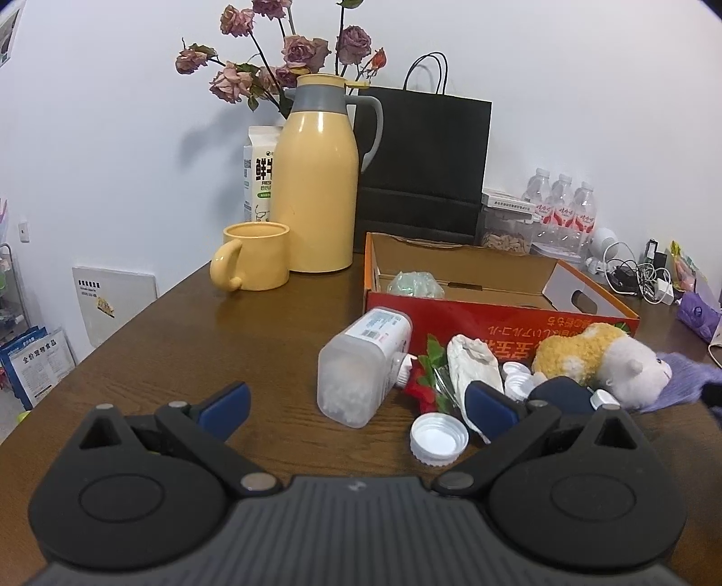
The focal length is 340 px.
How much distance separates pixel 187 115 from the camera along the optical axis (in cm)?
67.7

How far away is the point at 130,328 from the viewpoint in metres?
0.329

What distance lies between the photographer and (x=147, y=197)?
771mm

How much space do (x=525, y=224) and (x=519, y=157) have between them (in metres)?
0.196

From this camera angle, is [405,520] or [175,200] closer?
[405,520]

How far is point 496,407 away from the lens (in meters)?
0.111

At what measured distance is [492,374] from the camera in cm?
27.0

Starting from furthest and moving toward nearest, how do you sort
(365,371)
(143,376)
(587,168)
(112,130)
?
1. (112,130)
2. (587,168)
3. (143,376)
4. (365,371)

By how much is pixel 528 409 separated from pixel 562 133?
785 mm

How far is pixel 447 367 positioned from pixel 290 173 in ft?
1.198

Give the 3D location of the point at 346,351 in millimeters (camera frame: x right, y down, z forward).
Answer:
(-8, 34, 225)

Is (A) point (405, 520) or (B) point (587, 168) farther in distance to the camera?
(B) point (587, 168)

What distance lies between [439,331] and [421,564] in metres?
0.275

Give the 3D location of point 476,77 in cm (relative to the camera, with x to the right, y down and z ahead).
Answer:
(25.9, -49.1, 58.8)

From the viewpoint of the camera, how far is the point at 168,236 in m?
0.813

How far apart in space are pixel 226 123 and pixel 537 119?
726 millimetres

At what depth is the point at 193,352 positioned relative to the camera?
306 millimetres

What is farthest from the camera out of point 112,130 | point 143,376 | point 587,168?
point 112,130

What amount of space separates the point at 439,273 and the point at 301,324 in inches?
9.85

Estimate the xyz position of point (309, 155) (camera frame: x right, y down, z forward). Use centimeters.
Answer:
(-7.1, -21.1, 45.5)

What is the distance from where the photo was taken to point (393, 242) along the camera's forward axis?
1.652 feet

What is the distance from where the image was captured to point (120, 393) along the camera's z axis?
23.4 cm

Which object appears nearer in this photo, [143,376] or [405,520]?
[405,520]
